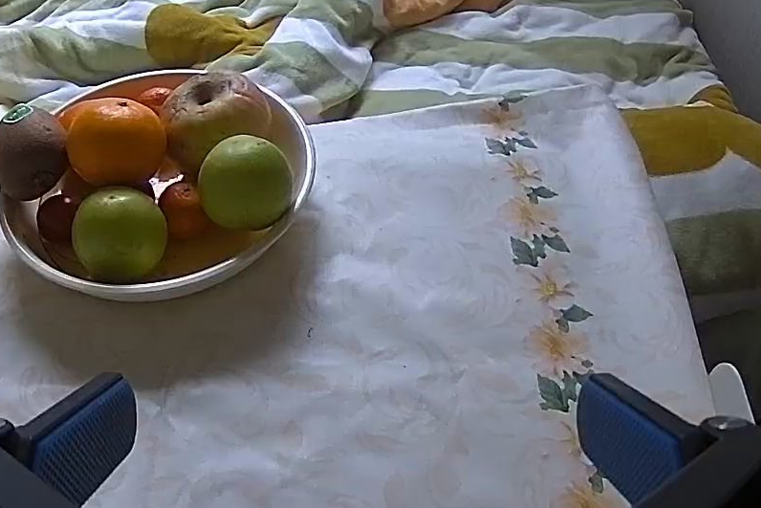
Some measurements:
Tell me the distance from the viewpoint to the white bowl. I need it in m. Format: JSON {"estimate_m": 0.389}
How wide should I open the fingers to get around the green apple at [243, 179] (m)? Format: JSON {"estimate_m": 0.051}
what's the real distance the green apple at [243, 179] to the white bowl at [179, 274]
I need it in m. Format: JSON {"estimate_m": 0.066}
